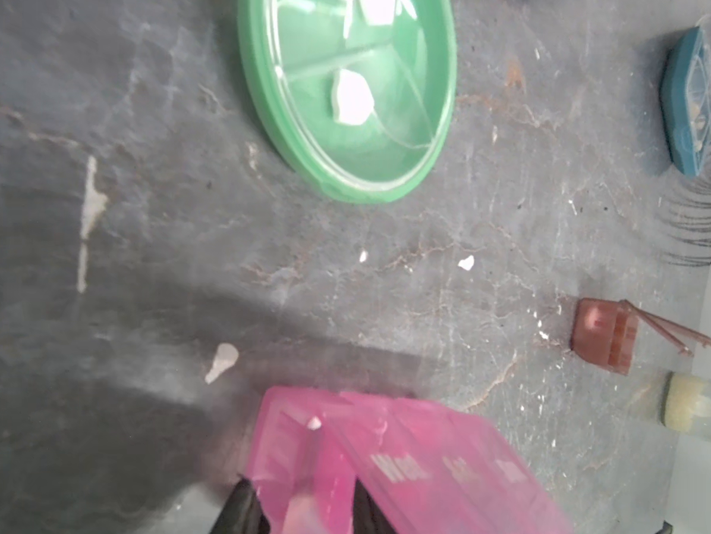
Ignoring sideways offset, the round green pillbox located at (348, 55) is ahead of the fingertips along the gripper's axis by 0.060 metres.
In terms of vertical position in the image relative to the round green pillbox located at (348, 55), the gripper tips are further down.
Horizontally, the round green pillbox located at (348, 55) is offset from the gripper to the right.
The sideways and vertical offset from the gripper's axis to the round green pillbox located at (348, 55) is 0.012 metres right and 0.086 metres up.
